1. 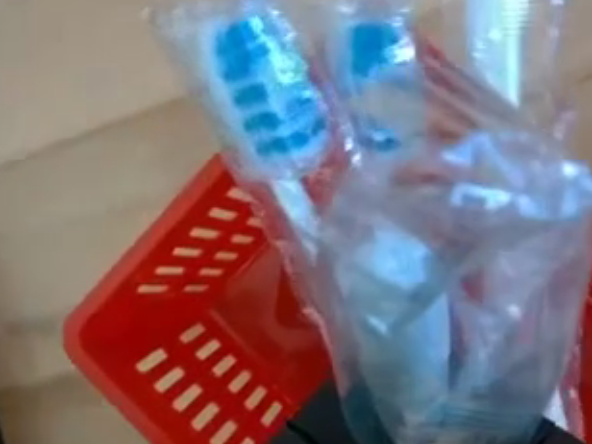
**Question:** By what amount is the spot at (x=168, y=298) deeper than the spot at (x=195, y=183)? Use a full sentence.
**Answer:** In this image, the spot at (x=168, y=298) is behind the spot at (x=195, y=183) by roughly 2.6 cm.

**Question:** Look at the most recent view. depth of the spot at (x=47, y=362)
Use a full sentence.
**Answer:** The image puts the spot at (x=47, y=362) at a depth of 22.0 cm.

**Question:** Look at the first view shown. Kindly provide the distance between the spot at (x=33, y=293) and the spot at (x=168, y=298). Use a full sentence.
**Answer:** The vector from the spot at (x=33, y=293) to the spot at (x=168, y=298) has a length of 7.2 cm.

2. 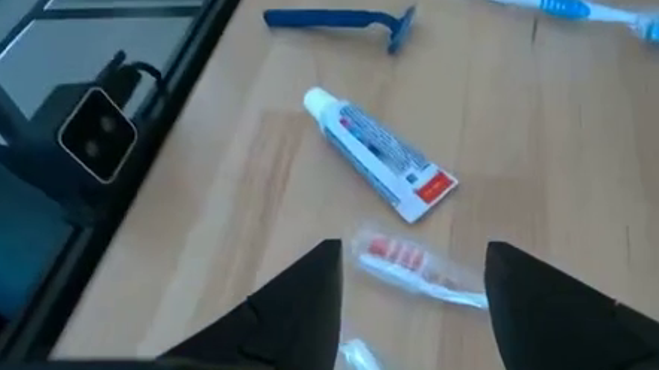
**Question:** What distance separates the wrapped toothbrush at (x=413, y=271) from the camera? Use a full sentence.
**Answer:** The wrapped toothbrush at (x=413, y=271) is at a depth of 21.7 cm.

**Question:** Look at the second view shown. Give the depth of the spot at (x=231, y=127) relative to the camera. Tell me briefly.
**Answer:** The depth at the spot at (x=231, y=127) is 31.5 cm.

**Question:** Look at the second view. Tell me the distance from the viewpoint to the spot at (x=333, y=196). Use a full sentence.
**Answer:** The estimated depth of the spot at (x=333, y=196) from the camera is 26.6 cm.

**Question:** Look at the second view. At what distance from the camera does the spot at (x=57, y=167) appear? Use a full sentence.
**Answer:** The distance between the lens and the spot at (x=57, y=167) is 27.1 cm.

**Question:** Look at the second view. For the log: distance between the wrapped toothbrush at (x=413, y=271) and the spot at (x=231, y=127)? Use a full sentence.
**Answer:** The estimated distance from the spot at (x=231, y=127) to the wrapped toothbrush at (x=413, y=271) is 15.9 cm.

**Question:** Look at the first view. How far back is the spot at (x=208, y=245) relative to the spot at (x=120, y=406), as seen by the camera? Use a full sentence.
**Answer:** With the spot at (x=120, y=406) set to zero depth, the spot at (x=208, y=245) sits at 2.4 cm.

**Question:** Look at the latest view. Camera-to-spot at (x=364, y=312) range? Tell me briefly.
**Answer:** The spot at (x=364, y=312) is at a depth of 22.4 cm.

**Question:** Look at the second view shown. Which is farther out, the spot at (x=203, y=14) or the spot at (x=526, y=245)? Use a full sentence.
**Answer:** When the spot at (x=203, y=14) and the spot at (x=526, y=245) are compared by camera distance, the farther is the spot at (x=203, y=14).

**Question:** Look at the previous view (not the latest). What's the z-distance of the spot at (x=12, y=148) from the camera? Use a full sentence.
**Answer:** From where the picture was taken, the spot at (x=12, y=148) is about 21.9 cm away.

